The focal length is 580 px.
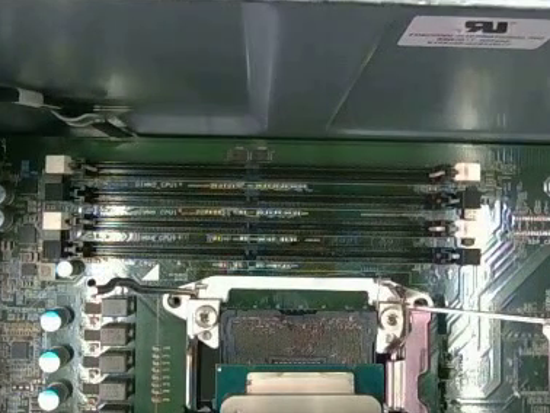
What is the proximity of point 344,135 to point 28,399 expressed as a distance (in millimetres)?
158

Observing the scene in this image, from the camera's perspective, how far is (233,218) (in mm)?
221

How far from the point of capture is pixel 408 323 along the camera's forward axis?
0.710ft

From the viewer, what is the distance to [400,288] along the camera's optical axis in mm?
219

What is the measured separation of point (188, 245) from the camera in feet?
0.726

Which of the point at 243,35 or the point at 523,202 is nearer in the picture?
the point at 243,35

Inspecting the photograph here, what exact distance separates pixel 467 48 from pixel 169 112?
0.351 feet

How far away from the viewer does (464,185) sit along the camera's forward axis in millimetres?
216

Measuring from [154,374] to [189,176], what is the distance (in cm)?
7.7

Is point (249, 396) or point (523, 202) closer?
point (249, 396)

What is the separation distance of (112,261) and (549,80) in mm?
160

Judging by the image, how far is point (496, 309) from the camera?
0.224m

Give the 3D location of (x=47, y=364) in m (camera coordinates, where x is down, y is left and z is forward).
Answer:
(0.058, 0.084, 0.210)

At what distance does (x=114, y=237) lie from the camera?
8.66 inches

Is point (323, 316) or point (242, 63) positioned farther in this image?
point (323, 316)

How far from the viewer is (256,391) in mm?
154

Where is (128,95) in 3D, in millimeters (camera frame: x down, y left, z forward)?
(-35, 46, 180)
